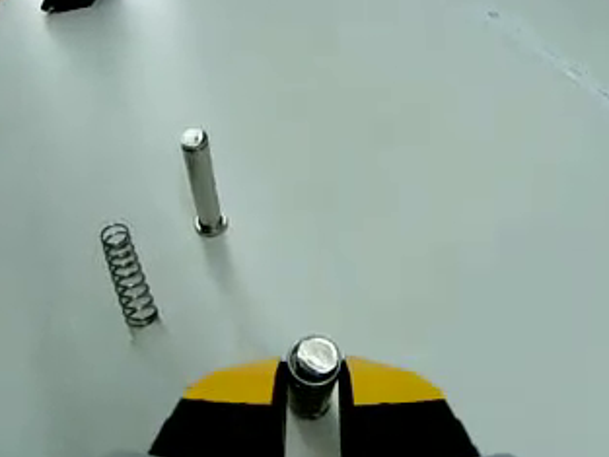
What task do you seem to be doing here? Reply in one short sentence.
I seem to be picking up or placing small metal parts on a pale surface.
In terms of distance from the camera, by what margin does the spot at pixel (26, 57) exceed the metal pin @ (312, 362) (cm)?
19.6 centimeters.
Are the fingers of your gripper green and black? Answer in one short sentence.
No, the gripper's fingers are yellow and black, not green and black.
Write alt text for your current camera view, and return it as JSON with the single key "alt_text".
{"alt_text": "A gripper with yellow and black fingers at a shiny metal part, with a coil spring and a metal pin nearby on a pale surface."}
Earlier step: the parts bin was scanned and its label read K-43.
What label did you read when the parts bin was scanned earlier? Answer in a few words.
The label was K-43.
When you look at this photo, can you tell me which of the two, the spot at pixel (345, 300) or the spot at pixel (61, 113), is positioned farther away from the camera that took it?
The spot at pixel (61, 113).
